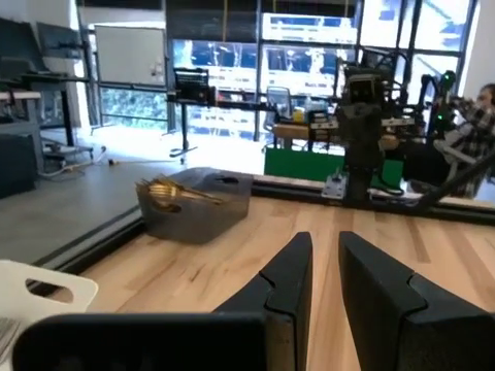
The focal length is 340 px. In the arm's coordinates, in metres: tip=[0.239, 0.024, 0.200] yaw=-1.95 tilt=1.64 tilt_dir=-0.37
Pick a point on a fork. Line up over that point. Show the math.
Fork: pixel (3, 336)
Going straight down, the gripper lands: below the image
Error right in the image ~ -0.272 m
Error up in the image ~ 0.161 m
Image right, in the arm's axes = (cos(yaw), sin(yaw)) = (cos(-1.95), sin(-1.95)) = (-0.370, -0.929)
Image up, in the arm's axes = (-sin(yaw), cos(yaw)) = (0.929, -0.370)
Move = error right * image right + error up * image up = -0.272 * (-0.370, -0.929) + 0.161 * (0.929, -0.370) = (0.250, 0.193) m
Target = tip + move = (0.239, 0.024) + (0.250, 0.193) = (0.489, 0.217) m
Distance to move = sqrt(0.250**2 + 0.193**2) = 0.316 m
Lined up already (within 0.02 m)? 0.316 >= 0.02, so no
